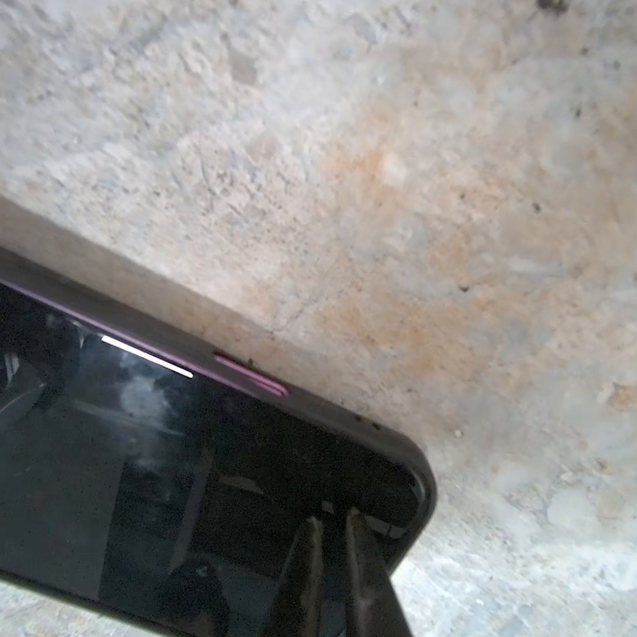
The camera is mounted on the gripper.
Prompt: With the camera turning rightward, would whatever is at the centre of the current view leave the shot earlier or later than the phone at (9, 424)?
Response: later

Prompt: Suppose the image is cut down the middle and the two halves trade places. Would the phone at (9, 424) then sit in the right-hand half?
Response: yes

